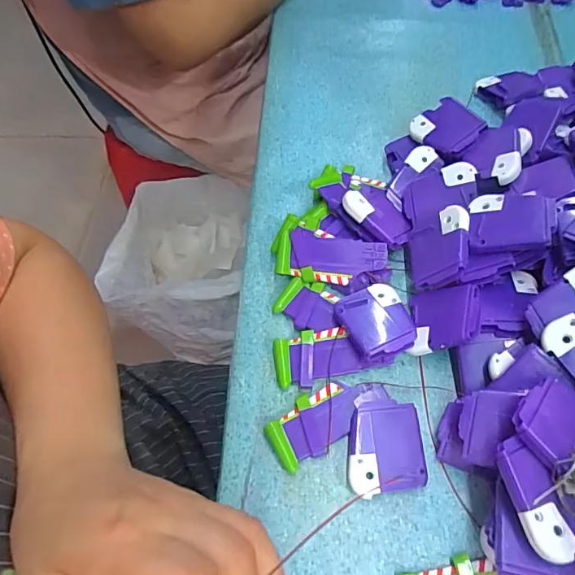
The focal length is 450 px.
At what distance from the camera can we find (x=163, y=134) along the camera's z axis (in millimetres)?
761

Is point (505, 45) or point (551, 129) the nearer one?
point (551, 129)

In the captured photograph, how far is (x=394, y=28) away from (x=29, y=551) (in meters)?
0.586

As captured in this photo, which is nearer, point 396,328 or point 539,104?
point 396,328

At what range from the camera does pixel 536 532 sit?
0.726ft

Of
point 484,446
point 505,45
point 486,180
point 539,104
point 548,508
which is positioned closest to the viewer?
point 548,508

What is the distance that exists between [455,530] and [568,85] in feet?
1.453

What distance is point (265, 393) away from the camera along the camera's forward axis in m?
0.348

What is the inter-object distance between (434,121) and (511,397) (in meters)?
0.263

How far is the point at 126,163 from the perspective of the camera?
34.96 inches

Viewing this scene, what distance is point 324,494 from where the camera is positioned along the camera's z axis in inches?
12.15

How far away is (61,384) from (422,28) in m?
0.535

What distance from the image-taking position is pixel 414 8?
55.0cm

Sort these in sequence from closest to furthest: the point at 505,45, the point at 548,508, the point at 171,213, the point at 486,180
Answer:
the point at 548,508, the point at 486,180, the point at 505,45, the point at 171,213

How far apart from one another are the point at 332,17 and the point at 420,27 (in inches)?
4.28

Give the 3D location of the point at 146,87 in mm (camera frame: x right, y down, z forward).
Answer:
(-201, -295, 705)

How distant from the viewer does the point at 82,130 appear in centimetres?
170.2

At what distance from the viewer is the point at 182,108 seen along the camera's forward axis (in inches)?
28.79

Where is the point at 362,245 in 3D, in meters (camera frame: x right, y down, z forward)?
(0.064, -0.034, 0.370)

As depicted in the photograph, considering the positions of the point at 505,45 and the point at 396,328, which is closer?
the point at 396,328

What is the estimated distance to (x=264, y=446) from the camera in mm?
329

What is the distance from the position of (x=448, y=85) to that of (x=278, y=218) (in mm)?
251

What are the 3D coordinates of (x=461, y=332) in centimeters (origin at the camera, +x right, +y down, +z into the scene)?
(12.5, 3.2, 30.9)
